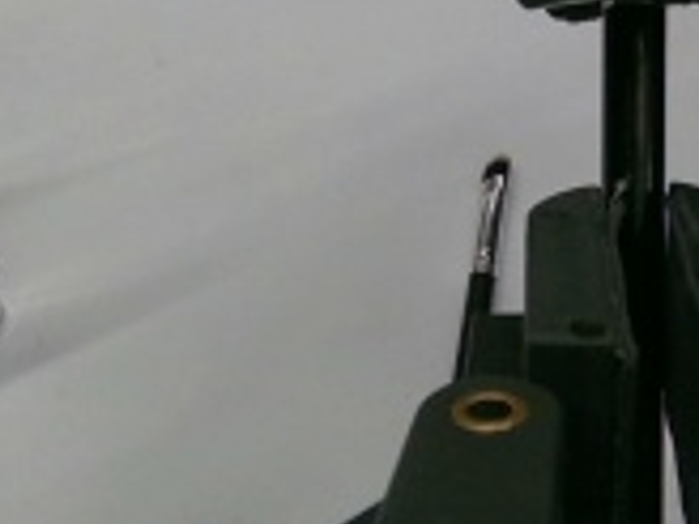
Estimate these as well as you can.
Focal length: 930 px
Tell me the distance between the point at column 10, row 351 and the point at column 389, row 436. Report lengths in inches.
Roughly 3.9 inches in a straight line.
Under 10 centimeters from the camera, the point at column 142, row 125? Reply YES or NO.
NO
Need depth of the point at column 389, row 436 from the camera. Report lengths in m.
Approximately 0.229 meters.
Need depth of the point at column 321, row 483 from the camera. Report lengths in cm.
The depth is 22.1 centimeters.
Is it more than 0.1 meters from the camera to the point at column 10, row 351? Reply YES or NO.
YES
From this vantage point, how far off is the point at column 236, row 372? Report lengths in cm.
It's about 24.4 centimeters away.
